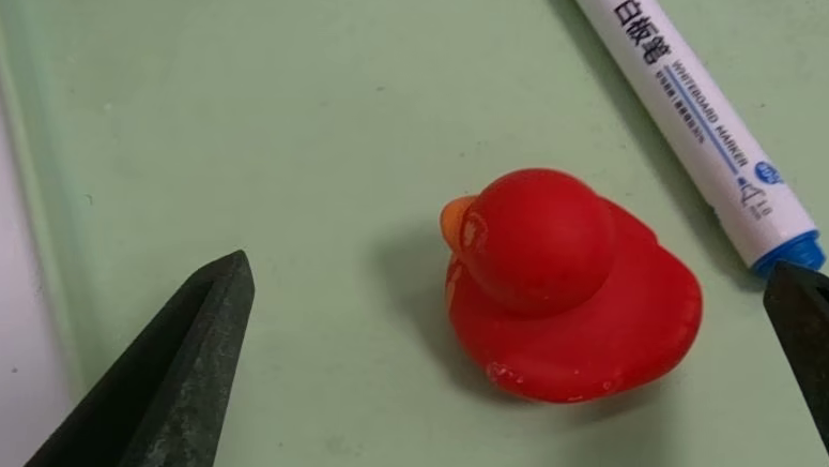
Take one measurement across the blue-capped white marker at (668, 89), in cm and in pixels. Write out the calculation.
Physical span ≈ 1.7 cm
Edges: (644, 105), (704, 66)
Apparent span = √((704 - 644)² + (105 - 66)²) = 72 px
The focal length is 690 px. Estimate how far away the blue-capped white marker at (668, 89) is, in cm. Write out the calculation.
Distance = focal length × physical span / apparent span = 690 × 1.7 / 72 = 16.3 cm
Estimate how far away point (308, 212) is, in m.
0.165
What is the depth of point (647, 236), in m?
0.145
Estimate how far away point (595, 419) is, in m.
0.153
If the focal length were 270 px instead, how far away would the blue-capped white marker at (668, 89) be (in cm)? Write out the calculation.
Distance = focal length × physical span / apparent span = 270 × 1.7 / 72 = 6.4 cm
